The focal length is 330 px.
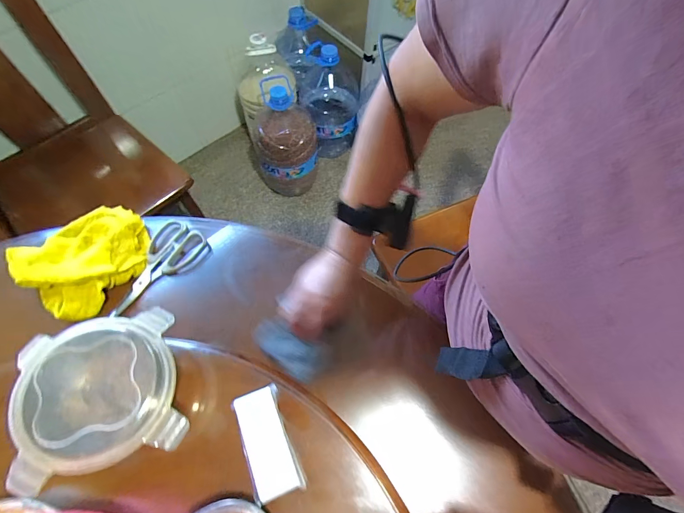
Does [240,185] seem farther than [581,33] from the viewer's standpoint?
Yes

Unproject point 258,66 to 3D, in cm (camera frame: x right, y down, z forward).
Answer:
(-33.4, -75.7, 133.7)

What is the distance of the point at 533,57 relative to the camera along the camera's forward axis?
0.167m

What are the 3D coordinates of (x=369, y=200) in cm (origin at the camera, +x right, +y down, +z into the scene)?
(3.4, -6.6, 39.5)

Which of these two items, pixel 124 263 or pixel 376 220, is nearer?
pixel 376 220

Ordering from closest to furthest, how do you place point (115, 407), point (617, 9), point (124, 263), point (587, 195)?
point (617, 9), point (587, 195), point (115, 407), point (124, 263)

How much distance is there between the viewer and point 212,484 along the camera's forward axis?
36.7 cm

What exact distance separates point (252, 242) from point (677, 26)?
0.517 metres

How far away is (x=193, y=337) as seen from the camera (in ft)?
1.515

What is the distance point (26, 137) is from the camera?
1.019 metres

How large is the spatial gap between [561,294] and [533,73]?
0.382ft

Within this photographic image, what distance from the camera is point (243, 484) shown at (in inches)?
14.48

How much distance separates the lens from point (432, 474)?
0.762 metres

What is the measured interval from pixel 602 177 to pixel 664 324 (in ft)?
0.239

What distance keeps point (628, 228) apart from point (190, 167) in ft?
5.517

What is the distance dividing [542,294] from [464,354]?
154 millimetres

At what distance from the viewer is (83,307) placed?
468mm

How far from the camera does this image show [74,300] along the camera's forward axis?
467 millimetres

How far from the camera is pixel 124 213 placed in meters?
0.542

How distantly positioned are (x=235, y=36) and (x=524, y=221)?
173.6cm

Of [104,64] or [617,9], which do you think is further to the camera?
[104,64]

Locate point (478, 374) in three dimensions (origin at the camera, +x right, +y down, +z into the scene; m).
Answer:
(0.122, 0.106, 0.286)

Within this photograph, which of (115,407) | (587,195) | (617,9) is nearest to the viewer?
(617,9)
